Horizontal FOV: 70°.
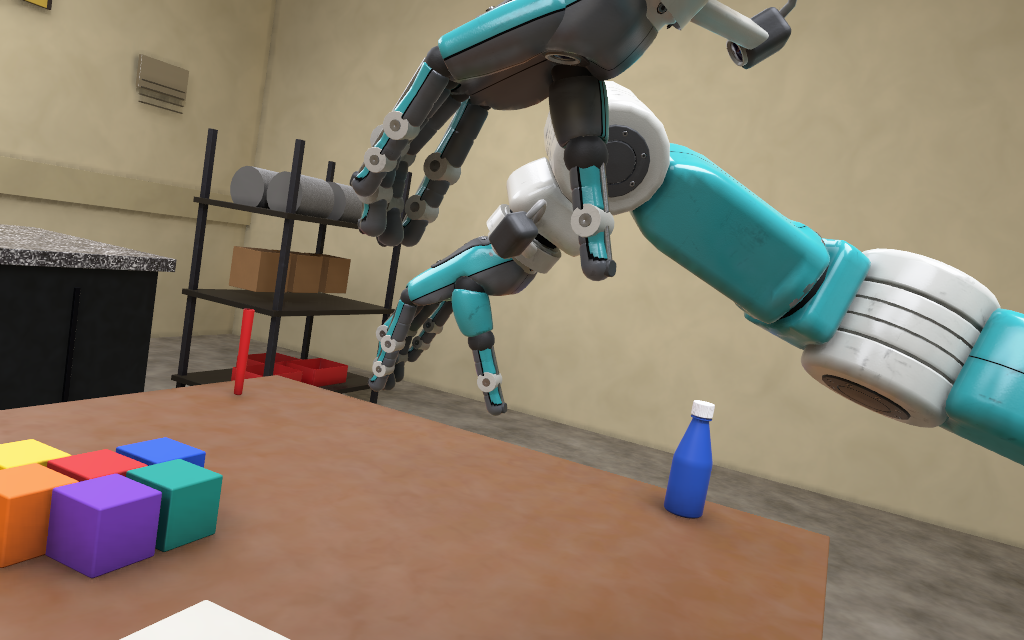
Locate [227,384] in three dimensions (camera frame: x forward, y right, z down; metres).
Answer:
(1.157, -0.447, 0.101)

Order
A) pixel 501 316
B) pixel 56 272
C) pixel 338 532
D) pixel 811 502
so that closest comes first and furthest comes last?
pixel 338 532 → pixel 56 272 → pixel 811 502 → pixel 501 316

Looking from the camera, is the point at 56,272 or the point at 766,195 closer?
the point at 56,272

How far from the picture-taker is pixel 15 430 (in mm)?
805

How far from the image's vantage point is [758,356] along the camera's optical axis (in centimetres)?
457.7

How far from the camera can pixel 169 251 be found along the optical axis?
5633 millimetres

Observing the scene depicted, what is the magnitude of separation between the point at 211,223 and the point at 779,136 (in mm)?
4321

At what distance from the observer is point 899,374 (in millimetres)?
380

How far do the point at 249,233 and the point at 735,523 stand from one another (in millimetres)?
6001

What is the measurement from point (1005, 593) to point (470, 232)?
376.5 cm

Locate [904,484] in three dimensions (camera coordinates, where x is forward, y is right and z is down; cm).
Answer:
(425.8, 226.9, 95.1)

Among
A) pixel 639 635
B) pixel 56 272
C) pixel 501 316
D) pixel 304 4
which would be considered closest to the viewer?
pixel 639 635

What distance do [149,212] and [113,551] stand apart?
5.493 meters

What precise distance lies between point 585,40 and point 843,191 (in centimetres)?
462.3

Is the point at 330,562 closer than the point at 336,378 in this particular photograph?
Yes

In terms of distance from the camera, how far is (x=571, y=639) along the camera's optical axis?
56.6 centimetres

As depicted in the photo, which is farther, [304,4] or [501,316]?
[304,4]

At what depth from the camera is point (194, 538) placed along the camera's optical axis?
61.8 centimetres

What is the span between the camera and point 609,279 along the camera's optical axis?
4.963 metres

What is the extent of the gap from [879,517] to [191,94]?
546.6cm

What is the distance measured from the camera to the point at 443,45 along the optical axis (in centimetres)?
22.4

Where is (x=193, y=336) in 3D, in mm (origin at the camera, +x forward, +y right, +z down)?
(5970, -2581, 134)

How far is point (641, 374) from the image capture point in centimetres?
488.6
